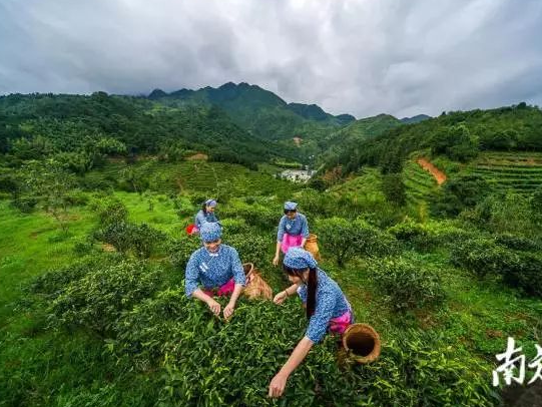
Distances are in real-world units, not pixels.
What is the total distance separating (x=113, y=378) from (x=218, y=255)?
2.54 m

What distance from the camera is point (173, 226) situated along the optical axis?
15.7m

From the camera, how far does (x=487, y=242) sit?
297 inches

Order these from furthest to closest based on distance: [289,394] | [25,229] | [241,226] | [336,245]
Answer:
[25,229] → [241,226] → [336,245] → [289,394]

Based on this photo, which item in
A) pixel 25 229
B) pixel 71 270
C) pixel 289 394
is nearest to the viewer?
pixel 289 394

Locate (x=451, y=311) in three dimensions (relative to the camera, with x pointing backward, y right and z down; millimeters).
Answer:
(-6153, 4282, 2555)

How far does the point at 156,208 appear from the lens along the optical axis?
75.8 feet

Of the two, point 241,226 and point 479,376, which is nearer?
point 479,376

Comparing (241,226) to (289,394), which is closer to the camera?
(289,394)

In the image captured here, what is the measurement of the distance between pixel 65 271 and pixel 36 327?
1198 millimetres

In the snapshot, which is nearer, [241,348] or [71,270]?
[241,348]

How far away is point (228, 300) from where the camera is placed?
383 cm

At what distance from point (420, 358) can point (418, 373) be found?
0.20m

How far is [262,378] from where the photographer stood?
103 inches

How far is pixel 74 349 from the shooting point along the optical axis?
4.69 m

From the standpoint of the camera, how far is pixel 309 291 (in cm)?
274

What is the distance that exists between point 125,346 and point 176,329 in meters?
1.01

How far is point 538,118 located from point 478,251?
7591 cm

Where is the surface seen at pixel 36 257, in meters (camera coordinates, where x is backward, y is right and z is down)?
(-10.77, -9.34, 2.14)

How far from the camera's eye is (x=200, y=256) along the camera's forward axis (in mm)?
3965

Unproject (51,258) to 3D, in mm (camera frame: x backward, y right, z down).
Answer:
(-10582, -8595, 2146)

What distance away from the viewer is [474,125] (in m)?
58.6

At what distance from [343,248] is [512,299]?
4.31 meters
